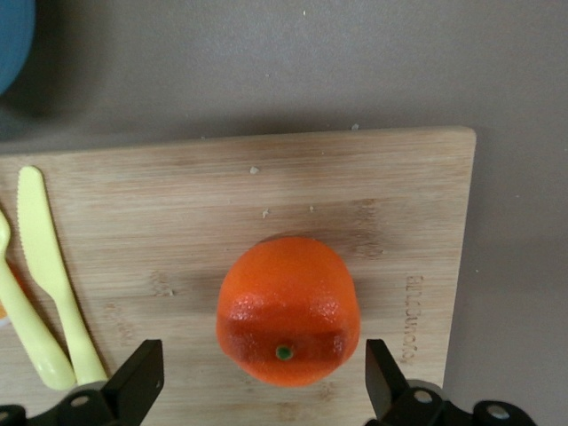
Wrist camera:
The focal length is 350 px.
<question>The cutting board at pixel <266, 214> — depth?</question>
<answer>7.5 inches</answer>
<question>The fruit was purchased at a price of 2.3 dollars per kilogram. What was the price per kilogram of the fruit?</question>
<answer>2.3 dollars per kilogram.</answer>
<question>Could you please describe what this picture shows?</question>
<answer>The picture shows an orange fruit and pale yellow-green plastic utensils on a wooden board, with two black gripper fingers at the lower edge and part of a blue object in the upper left corner.</answer>
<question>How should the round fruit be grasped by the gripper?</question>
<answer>Gently, from both sides.</answer>
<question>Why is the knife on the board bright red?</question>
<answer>It is not red; it is pale yellow-green.</answer>
